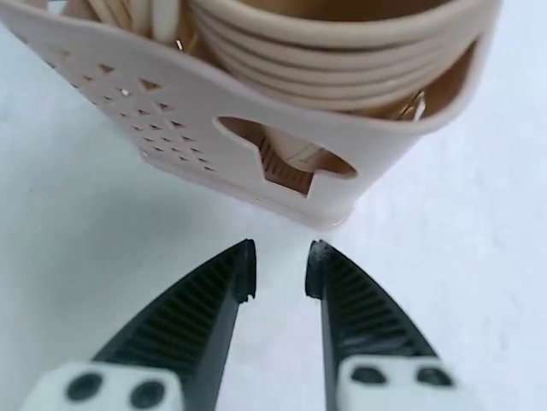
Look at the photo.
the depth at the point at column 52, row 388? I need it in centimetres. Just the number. 7.2
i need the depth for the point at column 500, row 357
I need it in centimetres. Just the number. 21.6
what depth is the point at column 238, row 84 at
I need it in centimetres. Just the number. 9.1
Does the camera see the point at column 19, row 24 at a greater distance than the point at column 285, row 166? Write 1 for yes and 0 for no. 0
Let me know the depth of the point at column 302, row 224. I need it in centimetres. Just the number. 23.8
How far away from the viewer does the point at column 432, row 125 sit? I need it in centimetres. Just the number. 8.4
